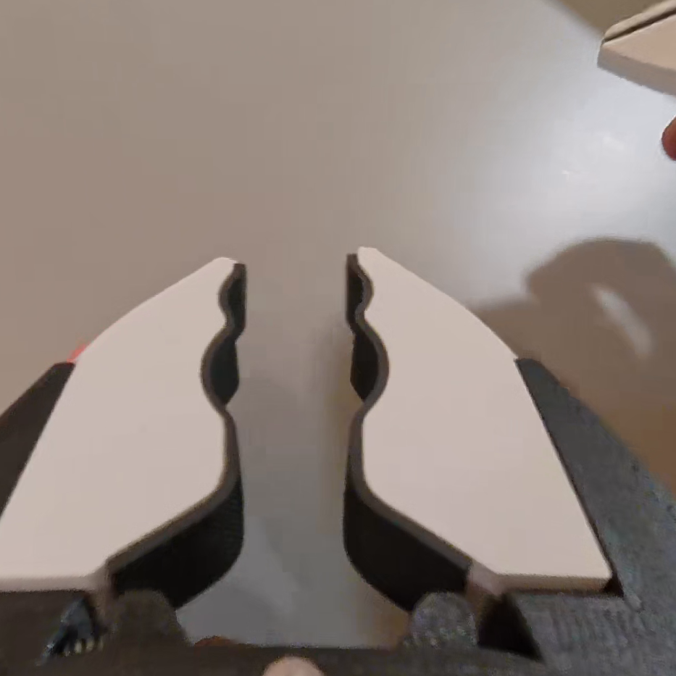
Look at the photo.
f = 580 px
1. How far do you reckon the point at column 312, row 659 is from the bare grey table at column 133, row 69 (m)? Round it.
0.22m
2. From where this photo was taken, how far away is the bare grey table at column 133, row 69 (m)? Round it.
0.22m
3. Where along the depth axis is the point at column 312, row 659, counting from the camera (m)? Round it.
0.06m
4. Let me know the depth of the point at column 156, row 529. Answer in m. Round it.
0.07m
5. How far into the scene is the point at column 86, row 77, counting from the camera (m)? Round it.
0.21m
